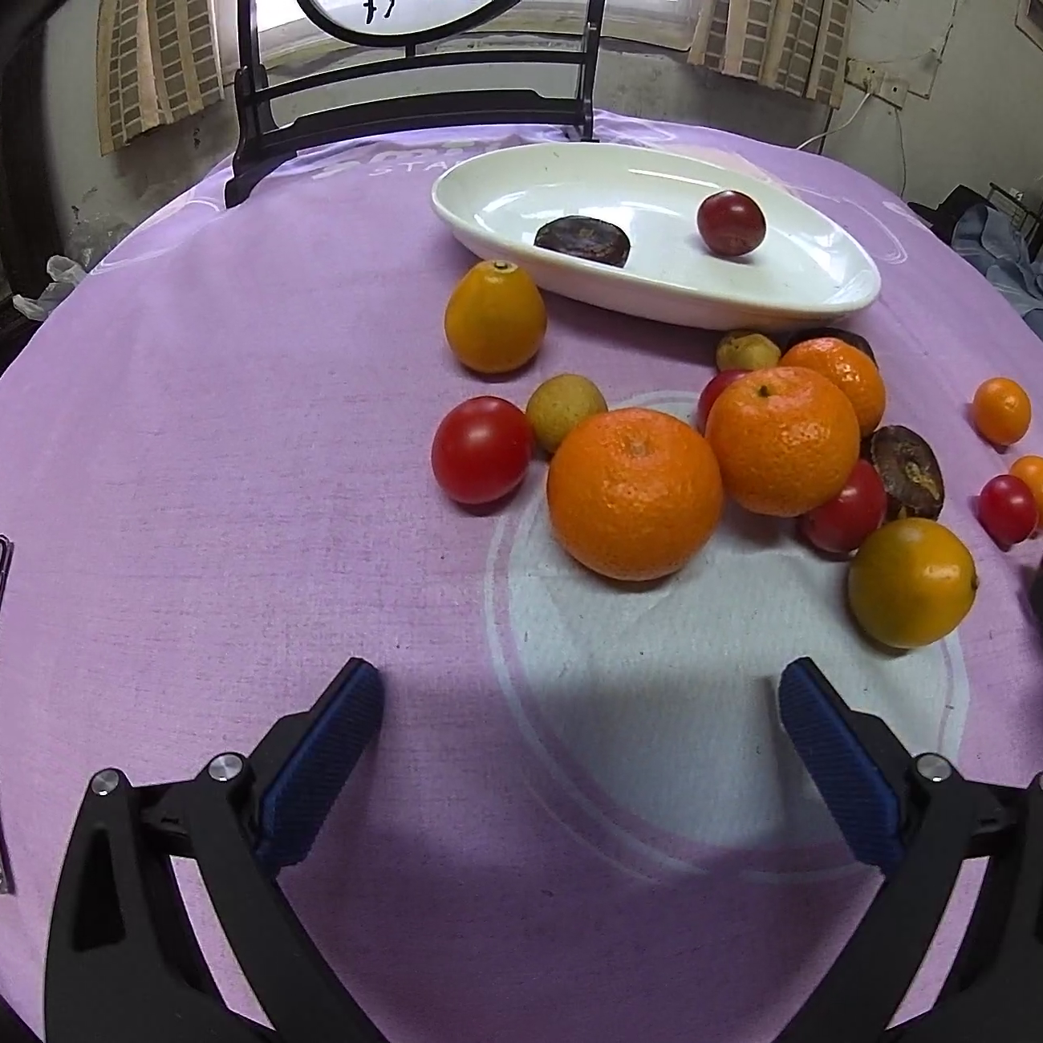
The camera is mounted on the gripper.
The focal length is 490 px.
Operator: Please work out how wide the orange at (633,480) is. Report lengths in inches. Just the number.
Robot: 1.7
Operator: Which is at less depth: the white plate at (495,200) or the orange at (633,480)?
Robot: orange
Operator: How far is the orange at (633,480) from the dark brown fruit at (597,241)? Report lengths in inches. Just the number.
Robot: 5.5
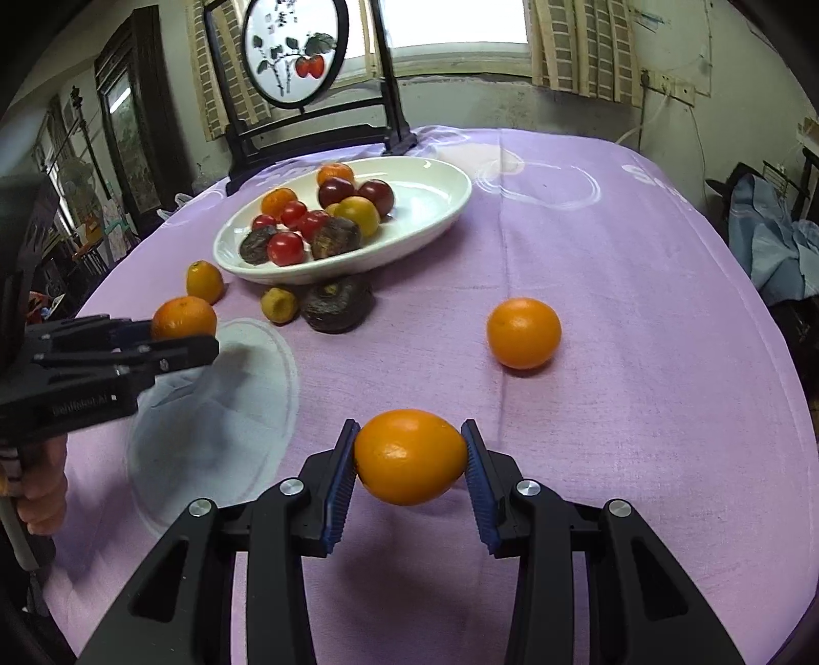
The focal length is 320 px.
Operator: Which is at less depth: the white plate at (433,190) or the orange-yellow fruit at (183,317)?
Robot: orange-yellow fruit
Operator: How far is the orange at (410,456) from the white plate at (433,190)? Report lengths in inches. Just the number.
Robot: 11.5
